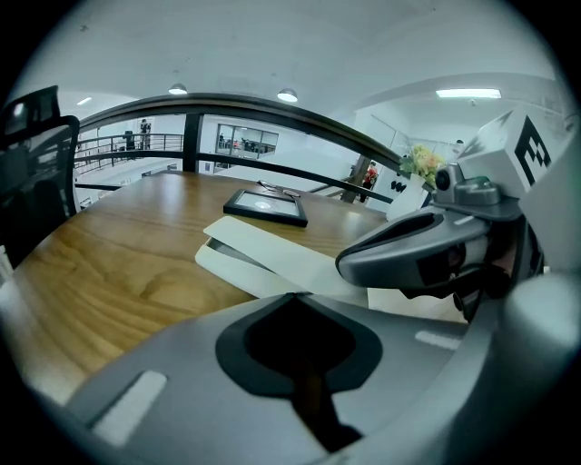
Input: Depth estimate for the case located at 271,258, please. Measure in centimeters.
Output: 13.6 cm
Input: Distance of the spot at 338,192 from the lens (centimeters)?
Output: 215.7 cm
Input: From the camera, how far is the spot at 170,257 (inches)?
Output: 4.6 in
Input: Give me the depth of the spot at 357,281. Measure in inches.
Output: 3.5 in
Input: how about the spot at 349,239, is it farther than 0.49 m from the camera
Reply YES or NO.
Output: NO
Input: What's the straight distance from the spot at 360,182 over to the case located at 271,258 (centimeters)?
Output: 238.0 cm
